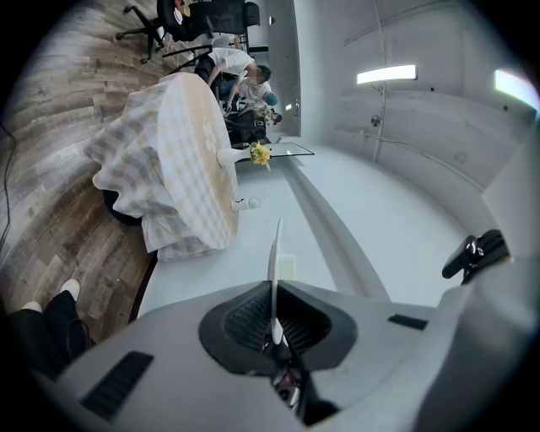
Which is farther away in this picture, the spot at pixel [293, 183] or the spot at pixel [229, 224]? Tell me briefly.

The spot at pixel [293, 183] is further.

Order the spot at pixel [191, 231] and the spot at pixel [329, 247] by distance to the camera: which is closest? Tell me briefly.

I'd say the spot at pixel [191, 231].

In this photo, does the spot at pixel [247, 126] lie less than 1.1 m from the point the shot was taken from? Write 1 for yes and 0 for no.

0

